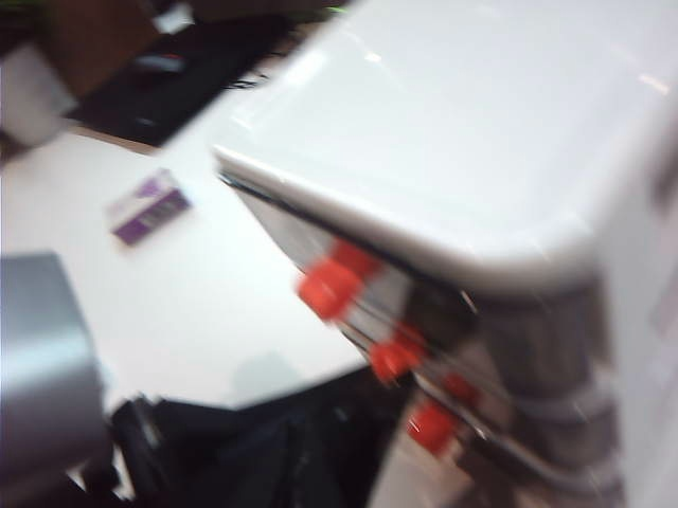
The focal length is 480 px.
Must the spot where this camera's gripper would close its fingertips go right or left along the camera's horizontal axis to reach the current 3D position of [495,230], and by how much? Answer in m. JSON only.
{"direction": "right", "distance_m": 0.036}

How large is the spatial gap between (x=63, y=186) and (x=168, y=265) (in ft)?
1.160

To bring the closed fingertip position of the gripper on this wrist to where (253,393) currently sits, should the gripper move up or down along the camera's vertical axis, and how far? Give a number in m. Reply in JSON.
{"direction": "down", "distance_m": 0.049}

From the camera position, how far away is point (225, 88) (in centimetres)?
66.8

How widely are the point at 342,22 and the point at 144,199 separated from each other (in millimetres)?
347

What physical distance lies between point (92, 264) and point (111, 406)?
20.1 centimetres

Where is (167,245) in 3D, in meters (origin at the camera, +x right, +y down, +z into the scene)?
(-0.167, -0.007, 0.456)

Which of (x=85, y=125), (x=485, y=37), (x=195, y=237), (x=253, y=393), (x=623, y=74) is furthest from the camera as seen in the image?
(x=85, y=125)

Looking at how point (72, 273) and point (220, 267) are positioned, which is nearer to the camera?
point (220, 267)

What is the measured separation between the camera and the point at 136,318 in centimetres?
39.6

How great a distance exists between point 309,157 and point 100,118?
0.727 metres

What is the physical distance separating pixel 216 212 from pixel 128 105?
375 millimetres

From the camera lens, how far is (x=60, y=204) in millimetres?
631

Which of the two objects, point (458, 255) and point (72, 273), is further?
point (72, 273)

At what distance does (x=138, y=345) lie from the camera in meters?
0.371

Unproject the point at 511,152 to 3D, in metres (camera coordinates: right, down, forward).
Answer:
(0.035, -0.021, 0.101)

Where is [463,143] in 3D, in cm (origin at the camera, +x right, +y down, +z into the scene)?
(2.7, -2.5, 11.0)

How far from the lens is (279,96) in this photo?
167 mm

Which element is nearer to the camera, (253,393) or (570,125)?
(570,125)

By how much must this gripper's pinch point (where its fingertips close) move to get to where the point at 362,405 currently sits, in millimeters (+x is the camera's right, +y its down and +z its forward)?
(15, 13, 63)

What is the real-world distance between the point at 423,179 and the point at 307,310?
22.8cm

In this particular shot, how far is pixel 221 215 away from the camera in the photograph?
1.484ft

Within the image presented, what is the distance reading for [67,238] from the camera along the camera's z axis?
55.4cm

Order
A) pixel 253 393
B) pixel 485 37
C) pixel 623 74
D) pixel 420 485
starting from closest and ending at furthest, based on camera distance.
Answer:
pixel 623 74 → pixel 485 37 → pixel 420 485 → pixel 253 393

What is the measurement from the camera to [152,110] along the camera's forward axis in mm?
667

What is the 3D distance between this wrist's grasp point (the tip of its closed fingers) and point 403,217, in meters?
0.050

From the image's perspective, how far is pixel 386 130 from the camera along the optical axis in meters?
0.127
